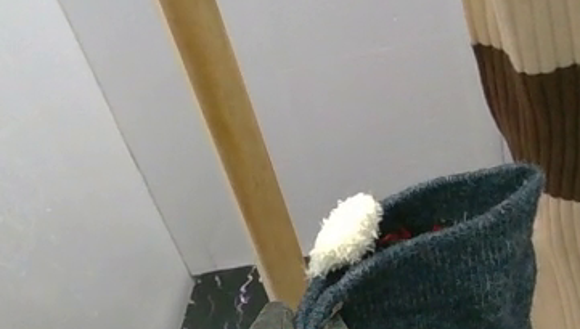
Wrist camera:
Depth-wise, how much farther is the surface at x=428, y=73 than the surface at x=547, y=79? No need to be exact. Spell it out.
forty-six centimetres

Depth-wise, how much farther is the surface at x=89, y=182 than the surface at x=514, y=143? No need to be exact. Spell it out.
forty centimetres

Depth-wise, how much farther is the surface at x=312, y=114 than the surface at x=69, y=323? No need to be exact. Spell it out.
twelve centimetres

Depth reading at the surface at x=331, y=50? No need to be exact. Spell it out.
seventy-two centimetres

